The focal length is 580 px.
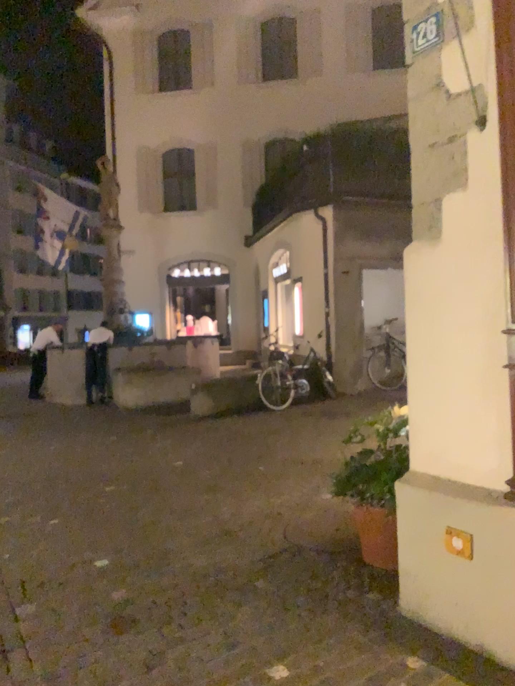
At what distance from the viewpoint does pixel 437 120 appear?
110 inches

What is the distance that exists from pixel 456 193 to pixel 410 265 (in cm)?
43

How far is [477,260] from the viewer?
262 cm

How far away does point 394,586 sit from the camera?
3.08 meters

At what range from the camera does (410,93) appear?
9.80 ft

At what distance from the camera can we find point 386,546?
10.8ft

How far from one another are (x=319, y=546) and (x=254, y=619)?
0.91 meters

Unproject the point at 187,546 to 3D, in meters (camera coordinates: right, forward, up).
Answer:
(-0.47, 3.97, -1.45)

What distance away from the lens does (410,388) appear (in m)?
3.05

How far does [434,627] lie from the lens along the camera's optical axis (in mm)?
2756

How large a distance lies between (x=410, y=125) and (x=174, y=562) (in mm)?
2980

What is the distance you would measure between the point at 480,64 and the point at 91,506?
429 centimetres

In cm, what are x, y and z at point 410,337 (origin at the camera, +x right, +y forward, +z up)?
(81, 302, -1)

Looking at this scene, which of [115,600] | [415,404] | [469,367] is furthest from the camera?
[115,600]

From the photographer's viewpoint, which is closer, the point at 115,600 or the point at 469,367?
the point at 469,367

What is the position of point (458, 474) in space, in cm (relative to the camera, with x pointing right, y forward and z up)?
(97, 277, -67)

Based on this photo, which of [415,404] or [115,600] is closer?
[415,404]

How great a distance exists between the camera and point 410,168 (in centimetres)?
300

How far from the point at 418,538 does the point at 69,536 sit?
2688 millimetres

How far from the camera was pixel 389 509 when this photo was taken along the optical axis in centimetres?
327

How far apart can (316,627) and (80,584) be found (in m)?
1.52

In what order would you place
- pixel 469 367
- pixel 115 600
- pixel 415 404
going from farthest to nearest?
pixel 115 600, pixel 415 404, pixel 469 367
